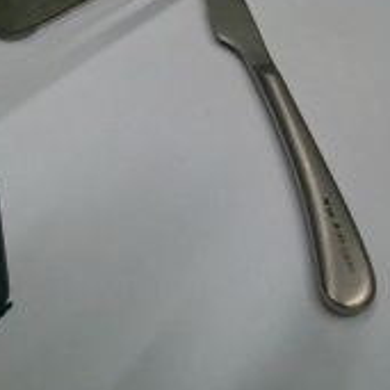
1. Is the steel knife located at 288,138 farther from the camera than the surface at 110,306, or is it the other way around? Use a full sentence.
Between the steel knife located at 288,138 and the surface at 110,306, the greater distance from the camera belongs to the steel knife located at 288,138.
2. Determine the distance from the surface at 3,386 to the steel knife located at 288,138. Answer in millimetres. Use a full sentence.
The actual distance between the surface at 3,386 and the steel knife located at 288,138 is close to 127 millimetres.
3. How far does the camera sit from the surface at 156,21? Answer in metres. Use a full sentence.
The surface at 156,21 lies at roughly 0.238 metres from the camera.
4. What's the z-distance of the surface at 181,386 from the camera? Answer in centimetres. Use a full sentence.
The camera is separated from the surface at 181,386 by 13.4 centimetres.
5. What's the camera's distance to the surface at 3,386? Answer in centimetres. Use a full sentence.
The distance between the lens and the surface at 3,386 is 13.0 centimetres.
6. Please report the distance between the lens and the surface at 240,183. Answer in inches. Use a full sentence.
Measured from the camera, the surface at 240,183 is 7.1 inches away.
